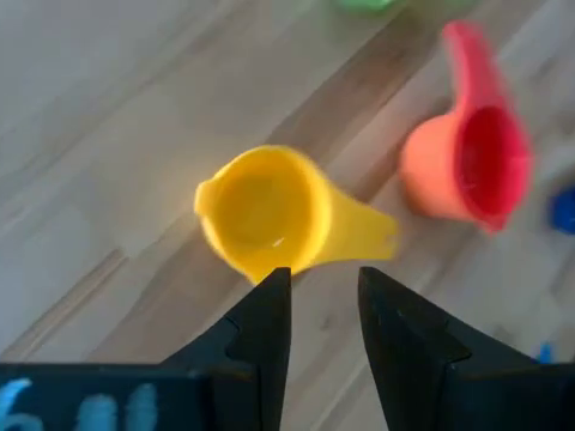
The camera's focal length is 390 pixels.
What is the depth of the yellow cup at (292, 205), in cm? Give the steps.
True size ~ 7.1 cm
Edges: (281, 146), (305, 268)
Size in pixels = sqrt((305 - 281)**2 + (268 - 146)**2) = 124 px
Depth = focal length * true size / size in pixels = 390 * 7.1 / 124 = 22.3 cm
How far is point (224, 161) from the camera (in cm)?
23.8
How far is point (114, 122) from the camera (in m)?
0.209
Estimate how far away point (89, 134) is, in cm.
20.4
